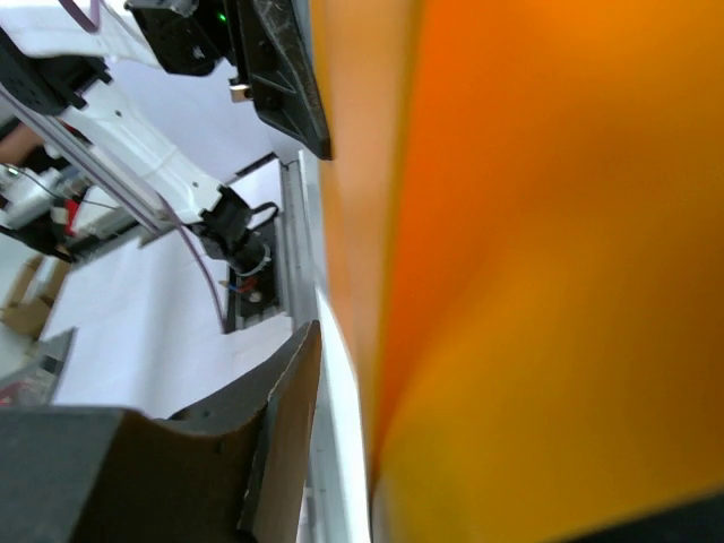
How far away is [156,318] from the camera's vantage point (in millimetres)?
794

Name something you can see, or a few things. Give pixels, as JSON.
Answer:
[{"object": "orange sheet", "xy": [543, 283]}]

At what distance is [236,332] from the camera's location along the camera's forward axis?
66.9cm

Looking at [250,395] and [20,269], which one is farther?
[20,269]

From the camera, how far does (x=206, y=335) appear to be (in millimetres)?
699

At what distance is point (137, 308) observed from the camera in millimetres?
843

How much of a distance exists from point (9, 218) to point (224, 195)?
1.160m

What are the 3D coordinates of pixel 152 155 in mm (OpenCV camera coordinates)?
(-267, -156, 559)

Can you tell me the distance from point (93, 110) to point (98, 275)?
614mm

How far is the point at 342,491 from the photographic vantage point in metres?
0.447

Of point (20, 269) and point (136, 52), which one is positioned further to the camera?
point (20, 269)

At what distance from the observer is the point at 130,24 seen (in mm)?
357

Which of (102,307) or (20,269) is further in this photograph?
(20,269)

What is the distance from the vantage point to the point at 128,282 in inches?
36.28

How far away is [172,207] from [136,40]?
0.872ft

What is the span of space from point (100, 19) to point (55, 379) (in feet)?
2.287

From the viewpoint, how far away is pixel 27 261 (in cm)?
264.4

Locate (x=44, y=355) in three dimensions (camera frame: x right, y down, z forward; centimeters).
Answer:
(-61.0, 14.9, 84.1)
